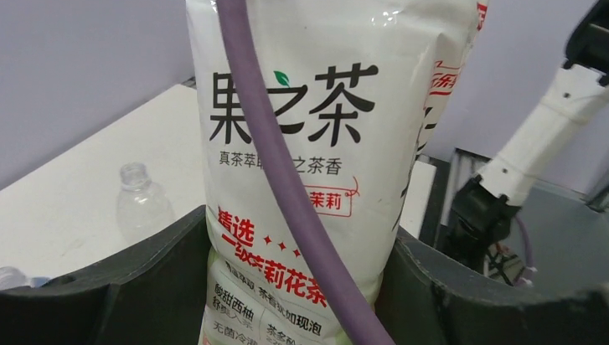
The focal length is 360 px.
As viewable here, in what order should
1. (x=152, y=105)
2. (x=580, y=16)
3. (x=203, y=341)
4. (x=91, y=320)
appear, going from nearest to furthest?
(x=91, y=320), (x=203, y=341), (x=580, y=16), (x=152, y=105)

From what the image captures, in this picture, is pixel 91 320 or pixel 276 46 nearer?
pixel 91 320

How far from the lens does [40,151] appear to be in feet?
2.249

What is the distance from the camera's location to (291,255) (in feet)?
0.321

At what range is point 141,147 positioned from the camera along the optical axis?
2.482 ft

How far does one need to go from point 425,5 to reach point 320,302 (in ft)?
0.251

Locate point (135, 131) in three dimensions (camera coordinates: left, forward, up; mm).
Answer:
(374, 798, 92)

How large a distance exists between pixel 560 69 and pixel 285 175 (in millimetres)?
508

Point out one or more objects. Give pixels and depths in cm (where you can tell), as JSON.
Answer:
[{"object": "purple cable", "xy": [286, 177]}, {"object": "label", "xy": [303, 159], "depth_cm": 8.8}, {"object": "uncapped clear bottle", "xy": [136, 204]}]

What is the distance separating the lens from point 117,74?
79.8 centimetres

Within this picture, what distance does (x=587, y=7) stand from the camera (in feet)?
1.972

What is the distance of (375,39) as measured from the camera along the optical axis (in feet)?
0.255

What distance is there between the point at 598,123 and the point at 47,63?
104.0 cm

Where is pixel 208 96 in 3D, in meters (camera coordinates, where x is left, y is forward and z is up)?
(0.026, 0.098, 0.020)

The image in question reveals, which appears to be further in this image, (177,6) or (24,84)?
(177,6)

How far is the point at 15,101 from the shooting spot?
0.613 m

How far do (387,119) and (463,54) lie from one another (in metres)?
0.027

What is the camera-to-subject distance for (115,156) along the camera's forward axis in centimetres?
73.0
